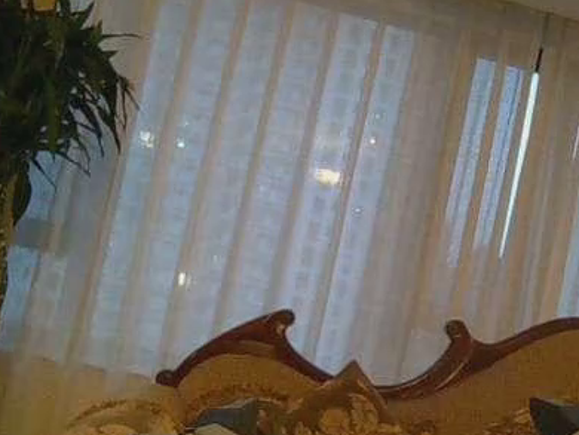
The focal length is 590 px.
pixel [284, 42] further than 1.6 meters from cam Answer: yes
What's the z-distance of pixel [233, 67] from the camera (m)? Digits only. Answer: 2.57
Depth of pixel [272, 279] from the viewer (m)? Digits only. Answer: 2.48
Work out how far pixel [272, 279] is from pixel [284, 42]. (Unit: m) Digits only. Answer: 1.01
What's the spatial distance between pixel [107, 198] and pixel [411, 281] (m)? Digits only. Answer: 1.31
